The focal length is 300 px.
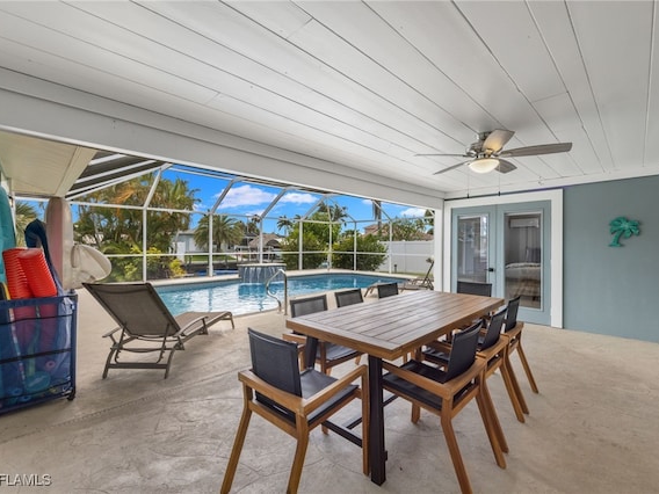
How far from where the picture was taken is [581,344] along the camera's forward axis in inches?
146

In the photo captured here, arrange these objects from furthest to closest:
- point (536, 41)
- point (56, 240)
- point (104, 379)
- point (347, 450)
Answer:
point (56, 240), point (104, 379), point (347, 450), point (536, 41)

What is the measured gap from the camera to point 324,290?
886 cm

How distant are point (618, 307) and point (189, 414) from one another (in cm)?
532

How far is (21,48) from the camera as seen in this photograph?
1.72 m

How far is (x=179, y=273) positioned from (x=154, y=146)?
7.54 metres

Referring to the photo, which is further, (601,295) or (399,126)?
(601,295)

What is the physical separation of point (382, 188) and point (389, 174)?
0.29 m

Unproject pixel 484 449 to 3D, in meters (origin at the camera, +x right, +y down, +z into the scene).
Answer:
(0.96, 1.25, 1.83)

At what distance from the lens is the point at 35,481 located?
1.64 meters

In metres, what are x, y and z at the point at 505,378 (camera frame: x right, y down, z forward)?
(1.28, 0.95, 2.14)

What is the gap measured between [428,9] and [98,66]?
1890 millimetres

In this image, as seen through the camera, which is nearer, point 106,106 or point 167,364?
point 106,106

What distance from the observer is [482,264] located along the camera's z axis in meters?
5.39

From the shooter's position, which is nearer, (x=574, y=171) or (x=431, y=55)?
(x=431, y=55)

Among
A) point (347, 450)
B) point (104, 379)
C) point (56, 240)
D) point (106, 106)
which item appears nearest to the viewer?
point (347, 450)

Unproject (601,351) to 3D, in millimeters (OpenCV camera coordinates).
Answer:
(3244, 1248, 3469)

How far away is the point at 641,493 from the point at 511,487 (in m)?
0.66

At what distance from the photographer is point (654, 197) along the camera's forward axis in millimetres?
3756

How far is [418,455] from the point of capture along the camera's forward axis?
5.87ft

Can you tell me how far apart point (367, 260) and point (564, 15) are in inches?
409

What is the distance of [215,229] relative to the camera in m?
9.58

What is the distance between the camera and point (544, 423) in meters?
2.08
